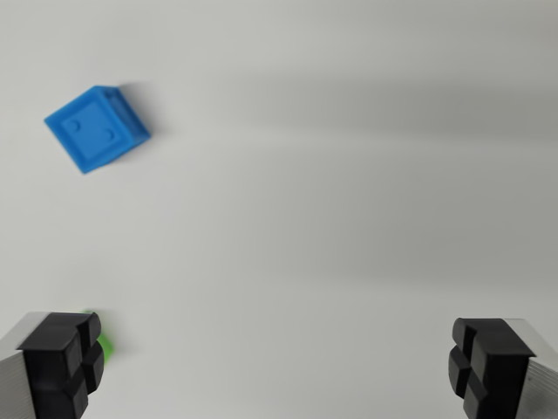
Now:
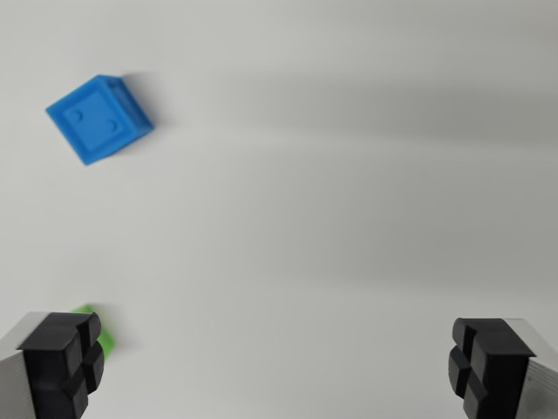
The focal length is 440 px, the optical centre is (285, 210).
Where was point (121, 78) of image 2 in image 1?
[118, 89]
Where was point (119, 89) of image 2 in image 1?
[116, 99]
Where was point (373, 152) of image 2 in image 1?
[366, 157]
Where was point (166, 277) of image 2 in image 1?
[164, 281]
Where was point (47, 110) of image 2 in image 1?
[45, 120]
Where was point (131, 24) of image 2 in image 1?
[127, 35]
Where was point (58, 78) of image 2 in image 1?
[57, 89]
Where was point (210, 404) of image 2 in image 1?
[209, 406]
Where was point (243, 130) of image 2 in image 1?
[238, 137]
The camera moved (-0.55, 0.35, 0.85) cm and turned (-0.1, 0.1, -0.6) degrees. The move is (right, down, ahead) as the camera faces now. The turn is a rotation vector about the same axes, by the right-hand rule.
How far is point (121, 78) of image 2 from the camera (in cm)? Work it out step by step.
Match in image 1: (118, 89)
Lens distortion: small
With the camera's turn undone = (118, 89) rotated by (0.1, -0.1, 0.6) degrees = (118, 86)
Disparity in y = 86 − 78 = 8 px, too small to triangulate
Depth ≈ 39.8 cm
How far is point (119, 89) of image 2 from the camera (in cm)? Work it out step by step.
Match in image 1: (116, 99)
Lens distortion: small
With the camera's turn undone = (116, 99) rotated by (0.1, -0.1, 0.6) degrees = (116, 96)
Disparity in y = 96 − 89 = 7 px, too small to triangulate
Depth ≈ 37.7 cm
